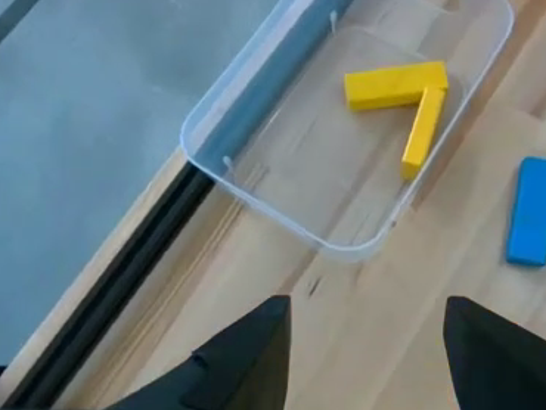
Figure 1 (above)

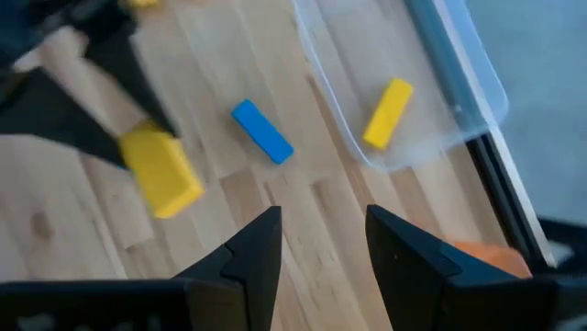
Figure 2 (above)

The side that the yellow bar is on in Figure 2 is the right.
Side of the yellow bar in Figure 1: right.
